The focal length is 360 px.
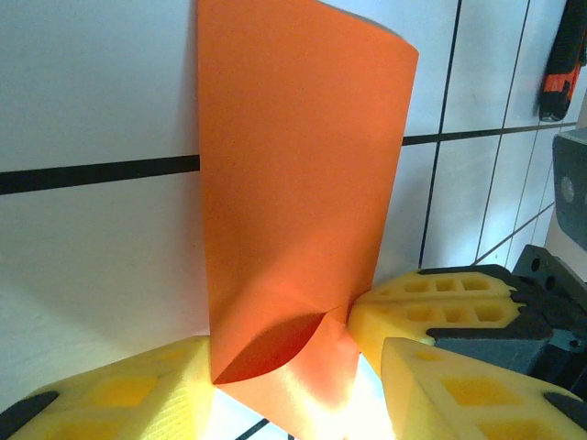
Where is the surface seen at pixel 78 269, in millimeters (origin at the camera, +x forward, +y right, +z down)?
(77, -45, 10)

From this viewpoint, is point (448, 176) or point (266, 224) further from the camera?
point (448, 176)

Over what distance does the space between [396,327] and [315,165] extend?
6.8 cm

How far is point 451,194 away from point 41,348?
0.207m

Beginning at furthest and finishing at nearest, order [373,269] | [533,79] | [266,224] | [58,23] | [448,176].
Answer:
[533,79] > [448,176] > [373,269] > [266,224] > [58,23]

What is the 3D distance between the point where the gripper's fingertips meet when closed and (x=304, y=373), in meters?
0.050

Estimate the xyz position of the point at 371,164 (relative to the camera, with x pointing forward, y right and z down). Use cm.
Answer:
(14.4, 3.1, -2.3)

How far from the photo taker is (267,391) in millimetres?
127

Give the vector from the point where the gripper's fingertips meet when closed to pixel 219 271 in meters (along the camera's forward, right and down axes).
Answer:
(0.009, -0.022, -0.020)

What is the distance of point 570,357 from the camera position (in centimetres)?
12.5

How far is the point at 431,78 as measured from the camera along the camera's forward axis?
16.3 cm

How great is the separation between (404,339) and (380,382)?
13.9cm

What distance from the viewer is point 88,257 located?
0.077 meters

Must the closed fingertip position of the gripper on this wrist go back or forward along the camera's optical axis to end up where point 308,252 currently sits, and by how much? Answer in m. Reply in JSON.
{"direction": "forward", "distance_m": 0.034}

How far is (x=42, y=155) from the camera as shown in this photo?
0.067 m

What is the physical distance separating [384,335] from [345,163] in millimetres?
68

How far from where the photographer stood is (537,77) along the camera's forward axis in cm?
28.0

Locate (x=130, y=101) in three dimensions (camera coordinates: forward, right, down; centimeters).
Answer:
(7.6, -3.4, -2.5)

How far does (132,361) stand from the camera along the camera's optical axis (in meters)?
0.076

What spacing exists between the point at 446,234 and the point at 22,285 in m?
0.214

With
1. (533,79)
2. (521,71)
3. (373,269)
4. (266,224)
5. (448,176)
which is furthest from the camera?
(533,79)

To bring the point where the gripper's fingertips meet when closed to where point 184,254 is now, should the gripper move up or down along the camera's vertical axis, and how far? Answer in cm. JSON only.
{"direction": "up", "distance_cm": 2.6}

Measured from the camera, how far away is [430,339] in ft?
0.413

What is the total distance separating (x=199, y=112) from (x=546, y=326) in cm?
13.2

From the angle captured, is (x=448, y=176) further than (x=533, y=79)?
No

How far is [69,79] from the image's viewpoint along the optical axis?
0.220 feet

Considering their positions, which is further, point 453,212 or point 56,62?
point 453,212
